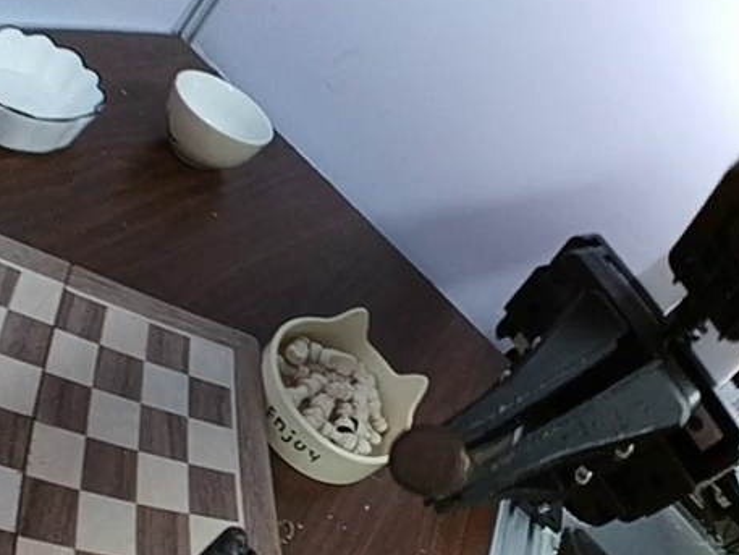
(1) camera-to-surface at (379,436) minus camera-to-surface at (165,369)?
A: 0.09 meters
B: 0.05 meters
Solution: A: 0.09 meters
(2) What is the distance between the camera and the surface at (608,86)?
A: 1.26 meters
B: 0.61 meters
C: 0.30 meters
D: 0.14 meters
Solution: B: 0.61 meters
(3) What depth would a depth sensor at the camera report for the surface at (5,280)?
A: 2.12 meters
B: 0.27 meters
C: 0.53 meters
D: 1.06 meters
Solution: B: 0.27 meters
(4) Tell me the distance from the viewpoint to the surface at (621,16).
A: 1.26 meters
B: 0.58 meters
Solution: B: 0.58 meters
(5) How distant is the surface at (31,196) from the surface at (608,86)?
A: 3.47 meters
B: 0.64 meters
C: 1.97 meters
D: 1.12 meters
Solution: B: 0.64 meters
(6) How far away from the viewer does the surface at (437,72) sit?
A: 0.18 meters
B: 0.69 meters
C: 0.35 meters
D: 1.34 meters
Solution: B: 0.69 meters
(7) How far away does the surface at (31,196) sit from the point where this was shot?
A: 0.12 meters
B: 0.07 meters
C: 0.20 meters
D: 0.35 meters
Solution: D: 0.35 meters
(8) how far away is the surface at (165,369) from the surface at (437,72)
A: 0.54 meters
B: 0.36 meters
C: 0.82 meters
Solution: A: 0.54 meters
